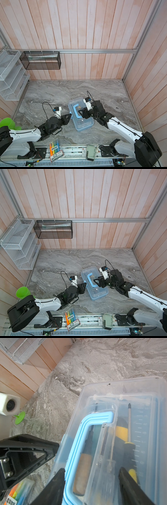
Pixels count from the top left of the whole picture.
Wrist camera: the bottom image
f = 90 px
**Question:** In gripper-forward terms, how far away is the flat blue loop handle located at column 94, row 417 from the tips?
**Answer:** 66mm.

